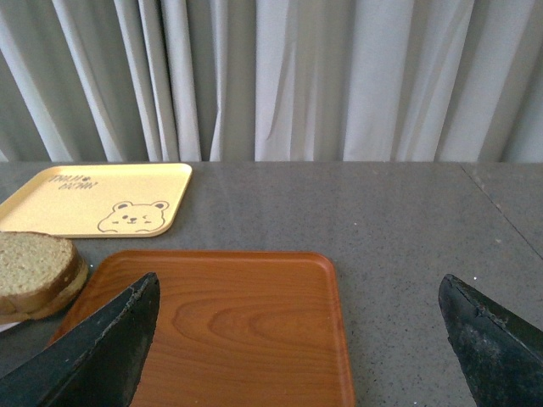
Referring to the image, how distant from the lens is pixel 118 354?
0.249 ft

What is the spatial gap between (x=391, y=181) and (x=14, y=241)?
584 millimetres

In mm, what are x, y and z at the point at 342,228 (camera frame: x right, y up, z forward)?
(107, -32, 516)

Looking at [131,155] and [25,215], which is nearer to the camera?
[25,215]

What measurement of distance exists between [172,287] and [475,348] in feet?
1.256

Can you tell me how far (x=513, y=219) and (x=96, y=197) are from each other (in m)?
0.701

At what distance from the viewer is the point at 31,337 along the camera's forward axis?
0.366 meters

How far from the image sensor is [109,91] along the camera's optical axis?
656 millimetres

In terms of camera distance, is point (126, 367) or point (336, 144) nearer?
point (126, 367)

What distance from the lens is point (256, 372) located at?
32.6 cm

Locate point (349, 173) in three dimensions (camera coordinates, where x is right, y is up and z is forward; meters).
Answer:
(0.151, 0.067, 0.661)

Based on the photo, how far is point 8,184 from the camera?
25.71 inches

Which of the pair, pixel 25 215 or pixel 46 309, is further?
pixel 25 215

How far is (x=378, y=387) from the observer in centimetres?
31.5

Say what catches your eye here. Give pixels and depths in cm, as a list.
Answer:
- yellow tray [103,199]: 59.7 cm
- wooden tray [238,315]: 38.2 cm

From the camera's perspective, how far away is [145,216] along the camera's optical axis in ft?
1.805

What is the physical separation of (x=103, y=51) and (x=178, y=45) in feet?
0.508

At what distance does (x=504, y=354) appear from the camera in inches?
2.93
